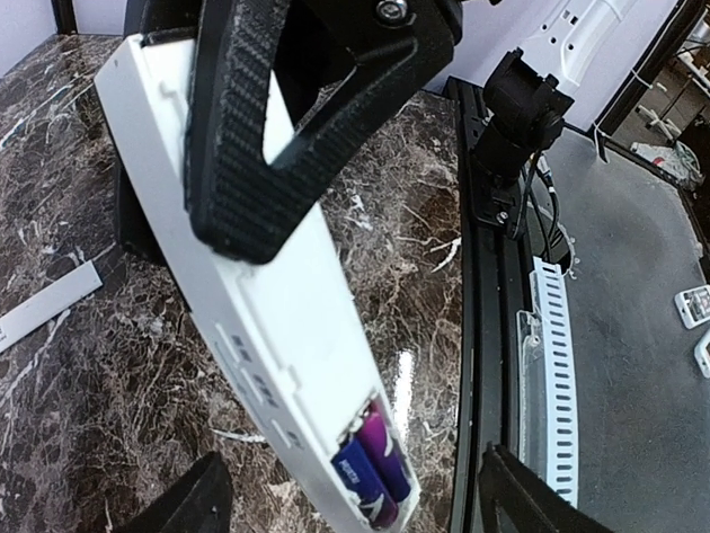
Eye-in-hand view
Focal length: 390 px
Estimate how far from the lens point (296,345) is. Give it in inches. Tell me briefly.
Depth: 2.9 inches.
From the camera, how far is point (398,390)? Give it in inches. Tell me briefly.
It's 11.3 inches away.
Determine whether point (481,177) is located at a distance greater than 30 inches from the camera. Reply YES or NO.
NO
